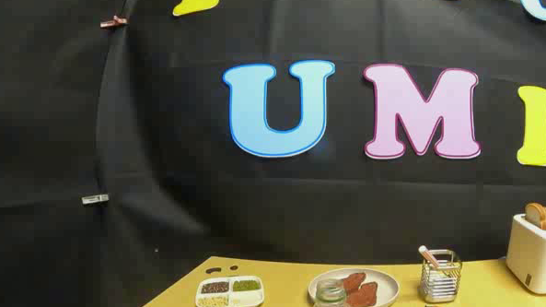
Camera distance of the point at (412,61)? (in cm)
79.2 cm.

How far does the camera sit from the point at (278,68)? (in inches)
33.7 in.

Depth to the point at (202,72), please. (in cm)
91.0 cm.

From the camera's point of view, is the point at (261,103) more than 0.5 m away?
Yep.

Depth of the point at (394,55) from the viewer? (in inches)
31.6 in.

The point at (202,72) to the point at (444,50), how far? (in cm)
75.1 cm.

